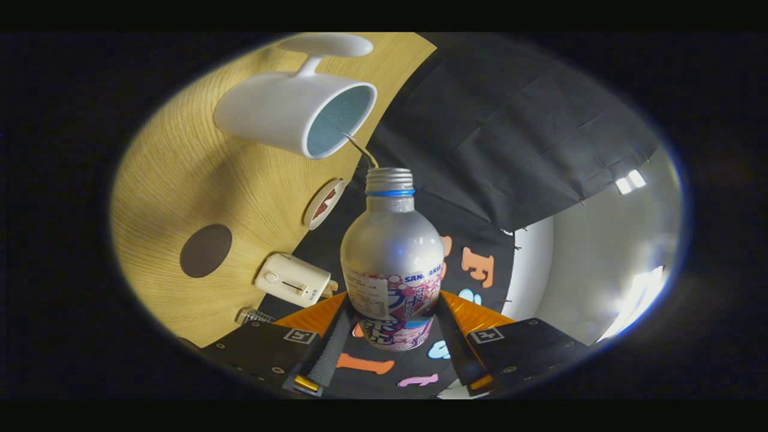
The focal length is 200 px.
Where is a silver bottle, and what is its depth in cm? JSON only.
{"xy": [390, 243], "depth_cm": 9.9}
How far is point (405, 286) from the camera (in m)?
0.102
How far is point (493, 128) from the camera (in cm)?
65.2
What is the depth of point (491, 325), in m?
0.084
